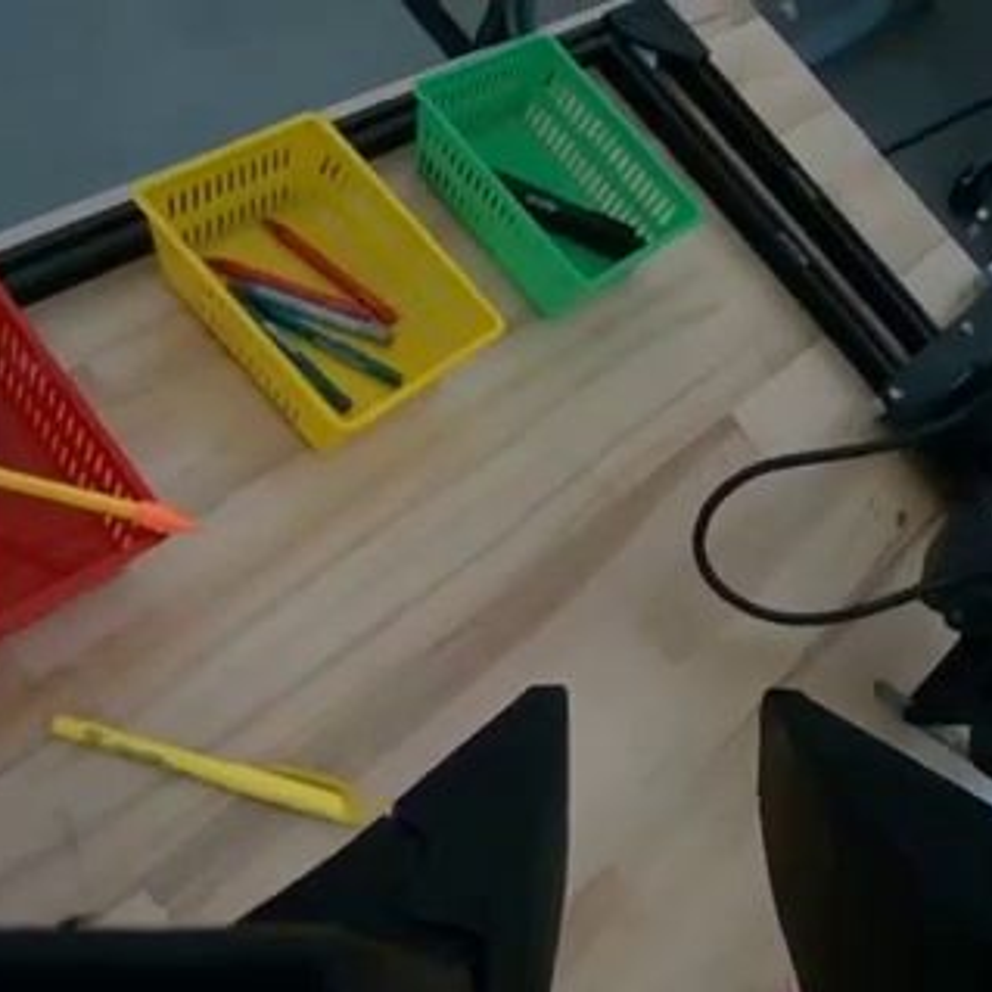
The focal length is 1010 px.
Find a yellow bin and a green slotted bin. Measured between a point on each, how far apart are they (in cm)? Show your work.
Yellow bin: at (296, 175), depth ≈ 52.9 cm
Green slotted bin: at (517, 113), depth ≈ 63.9 cm
Offset in the image plane ≈ 13.7 cm
Depth offset = 63.9 - 52.9 = 11.0 cm
Distance = √(offset in the image plane² + depth offset²) = √(13.7² + 11.0²) = 17.6 cm
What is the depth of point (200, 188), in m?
0.49
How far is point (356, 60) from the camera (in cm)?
172.1
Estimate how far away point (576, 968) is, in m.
0.47
